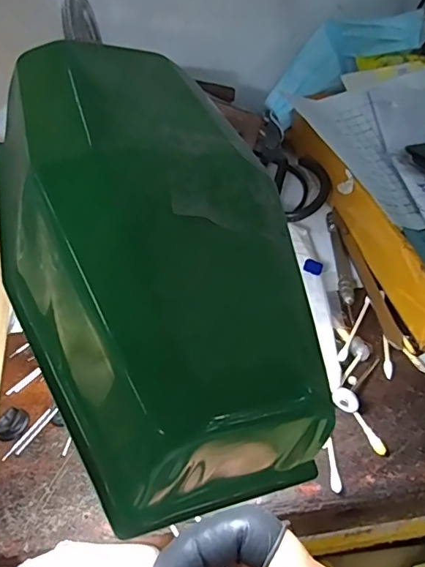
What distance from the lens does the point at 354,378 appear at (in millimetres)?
288

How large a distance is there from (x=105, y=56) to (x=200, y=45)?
12.84 inches

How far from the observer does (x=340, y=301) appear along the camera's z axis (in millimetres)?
329

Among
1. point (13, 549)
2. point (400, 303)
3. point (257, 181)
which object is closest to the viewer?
point (257, 181)

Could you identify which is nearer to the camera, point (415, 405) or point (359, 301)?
point (415, 405)

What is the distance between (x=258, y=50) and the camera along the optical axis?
1.601 ft

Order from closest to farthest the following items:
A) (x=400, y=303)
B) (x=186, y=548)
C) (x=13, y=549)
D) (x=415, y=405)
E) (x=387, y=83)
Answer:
(x=186, y=548)
(x=13, y=549)
(x=415, y=405)
(x=400, y=303)
(x=387, y=83)

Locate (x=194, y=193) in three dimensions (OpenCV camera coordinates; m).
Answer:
(-0.005, -0.026, 0.139)

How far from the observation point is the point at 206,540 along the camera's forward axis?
0.628 ft

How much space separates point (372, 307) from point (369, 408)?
0.256 ft

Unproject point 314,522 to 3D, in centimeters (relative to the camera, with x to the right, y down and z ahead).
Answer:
(5.4, 12.7, 25.4)

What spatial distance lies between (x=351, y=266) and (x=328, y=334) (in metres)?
0.08

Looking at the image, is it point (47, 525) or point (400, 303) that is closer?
point (47, 525)

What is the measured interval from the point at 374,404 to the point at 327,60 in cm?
33.1

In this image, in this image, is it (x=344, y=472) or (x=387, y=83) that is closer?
(x=344, y=472)

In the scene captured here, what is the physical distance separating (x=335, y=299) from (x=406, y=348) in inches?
2.17

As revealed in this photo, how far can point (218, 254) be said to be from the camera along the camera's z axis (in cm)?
13.3

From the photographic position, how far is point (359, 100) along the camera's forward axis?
41.7 cm

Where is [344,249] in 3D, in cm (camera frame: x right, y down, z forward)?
(10.1, -2.6, 37.0)

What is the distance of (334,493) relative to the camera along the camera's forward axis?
0.798ft

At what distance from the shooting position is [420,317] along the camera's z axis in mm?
293

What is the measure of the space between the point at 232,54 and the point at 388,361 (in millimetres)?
346

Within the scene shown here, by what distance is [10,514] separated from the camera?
0.793 feet
